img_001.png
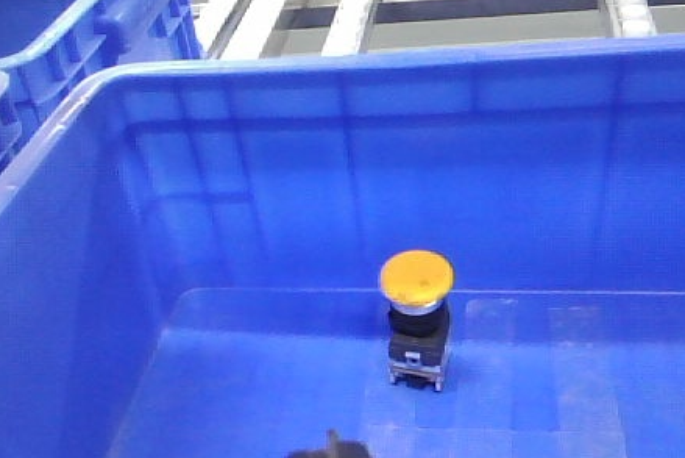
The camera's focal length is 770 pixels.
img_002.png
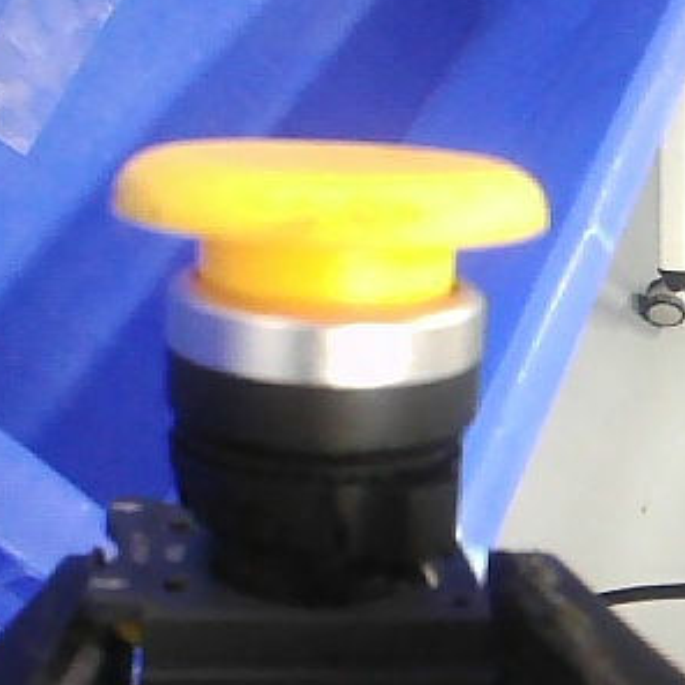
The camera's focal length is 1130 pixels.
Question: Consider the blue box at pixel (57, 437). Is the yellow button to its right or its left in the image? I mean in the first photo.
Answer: right

